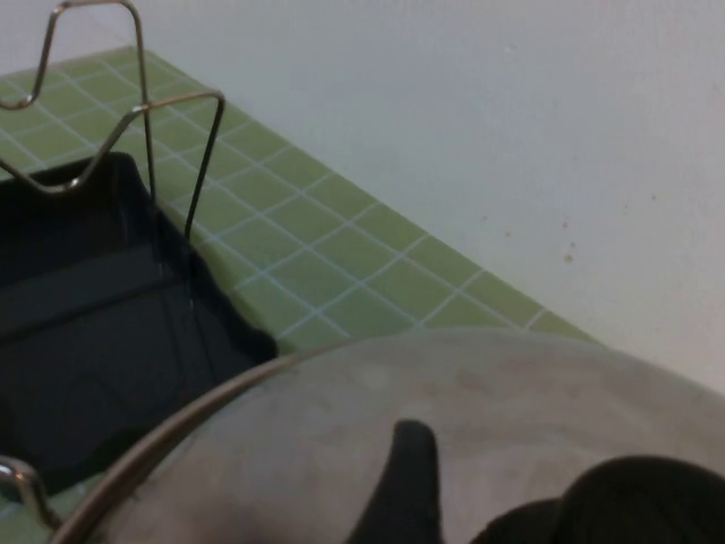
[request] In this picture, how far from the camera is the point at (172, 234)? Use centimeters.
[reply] 43.0
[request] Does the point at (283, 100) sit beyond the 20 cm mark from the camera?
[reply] yes
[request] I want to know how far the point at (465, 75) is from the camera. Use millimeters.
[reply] 417
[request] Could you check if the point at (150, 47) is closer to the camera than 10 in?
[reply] no
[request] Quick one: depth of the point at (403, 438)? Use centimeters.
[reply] 10.6
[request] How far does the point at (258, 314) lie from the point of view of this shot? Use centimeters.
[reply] 39.7
